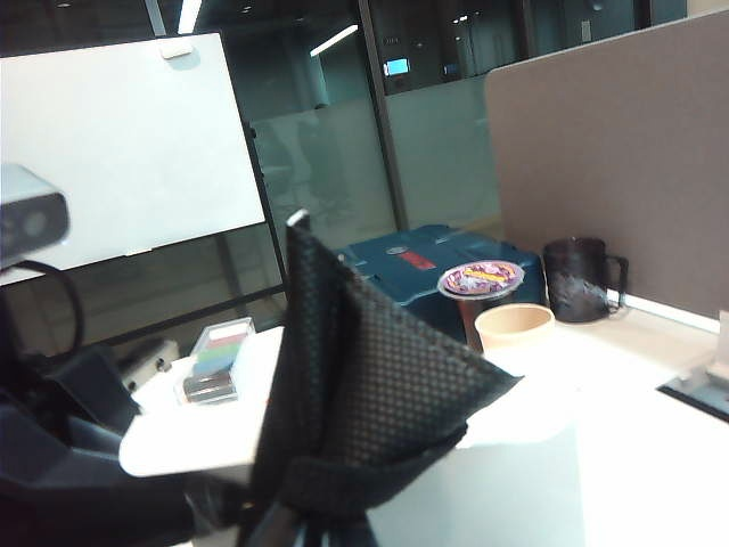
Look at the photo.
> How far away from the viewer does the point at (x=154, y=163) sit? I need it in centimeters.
238
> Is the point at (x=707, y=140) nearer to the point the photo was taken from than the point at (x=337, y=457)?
No.
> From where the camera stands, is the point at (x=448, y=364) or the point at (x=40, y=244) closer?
point at (x=448, y=364)
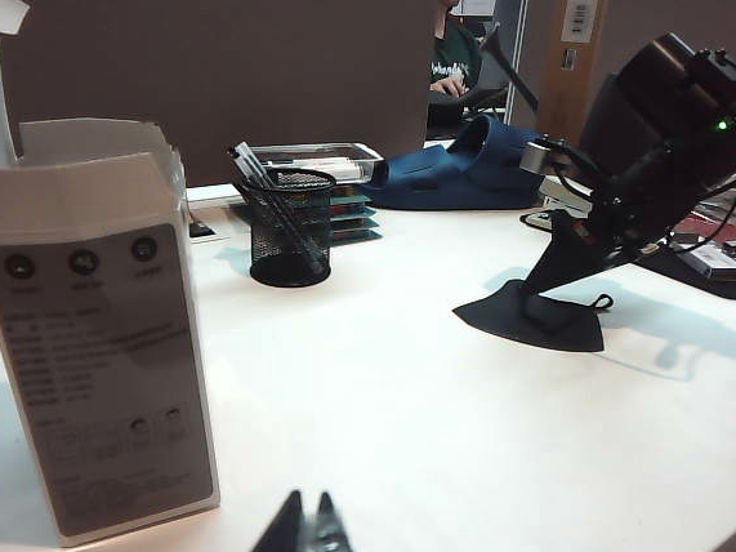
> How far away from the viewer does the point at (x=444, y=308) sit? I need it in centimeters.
55
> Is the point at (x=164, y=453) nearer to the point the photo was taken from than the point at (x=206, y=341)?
Yes.
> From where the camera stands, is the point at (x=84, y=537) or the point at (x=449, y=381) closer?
point at (x=84, y=537)
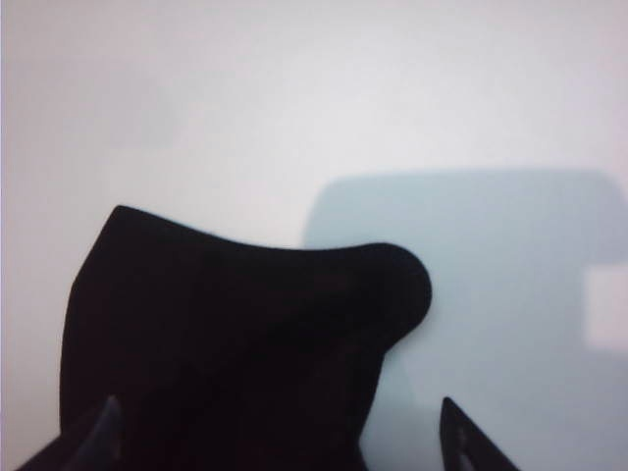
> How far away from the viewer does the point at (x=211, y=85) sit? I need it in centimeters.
14
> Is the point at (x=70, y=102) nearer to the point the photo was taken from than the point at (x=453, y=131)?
No.
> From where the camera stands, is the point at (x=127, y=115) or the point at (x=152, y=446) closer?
point at (x=152, y=446)
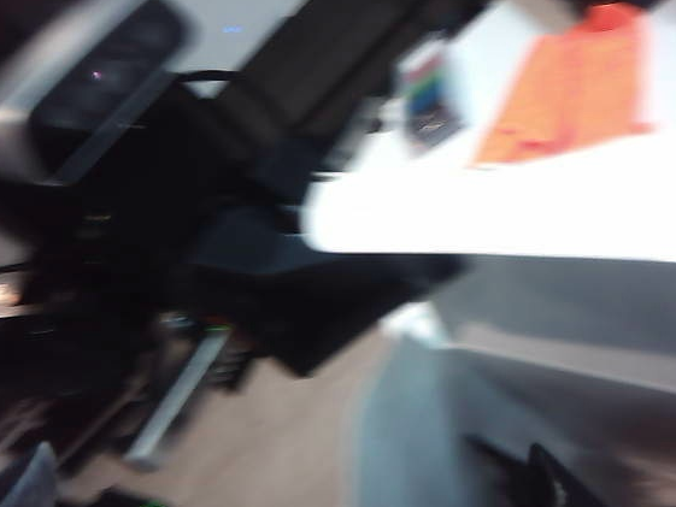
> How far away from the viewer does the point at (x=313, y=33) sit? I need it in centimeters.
258
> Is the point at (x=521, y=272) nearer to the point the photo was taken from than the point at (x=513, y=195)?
No.
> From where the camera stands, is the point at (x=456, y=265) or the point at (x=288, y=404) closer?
point at (x=456, y=265)
